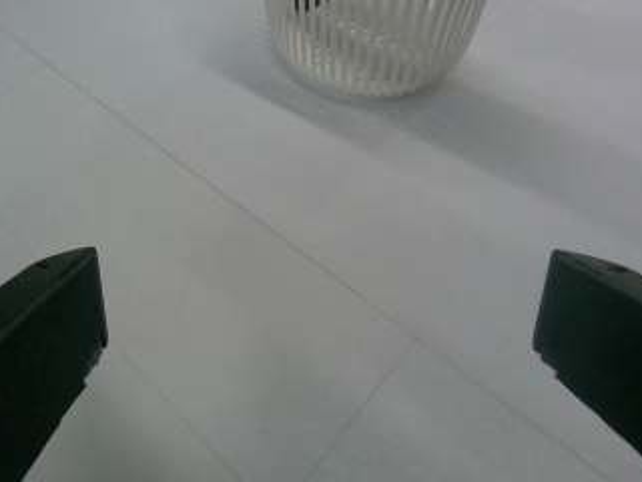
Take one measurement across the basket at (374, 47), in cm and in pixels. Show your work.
Real size ≈ 10.9 cm
Edges: (277, 50), (466, 50)
Size in the image = 466 - 277 = 189 px
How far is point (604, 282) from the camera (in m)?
0.08
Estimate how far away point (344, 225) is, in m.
0.22
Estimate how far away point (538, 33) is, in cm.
27.3
